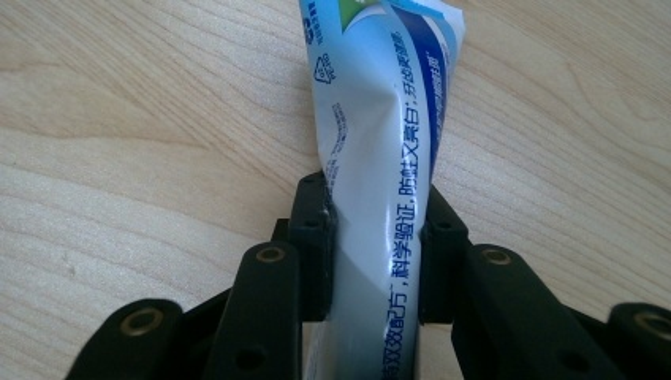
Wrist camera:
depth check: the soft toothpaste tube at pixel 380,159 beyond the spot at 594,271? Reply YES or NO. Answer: NO
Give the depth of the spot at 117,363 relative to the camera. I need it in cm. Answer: 4.9cm
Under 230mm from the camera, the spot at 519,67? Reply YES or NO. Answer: YES
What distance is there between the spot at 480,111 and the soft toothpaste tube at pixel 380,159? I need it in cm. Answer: 7.4cm
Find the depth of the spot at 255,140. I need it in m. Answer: 0.116m
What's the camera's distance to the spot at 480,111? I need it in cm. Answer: 12.5cm
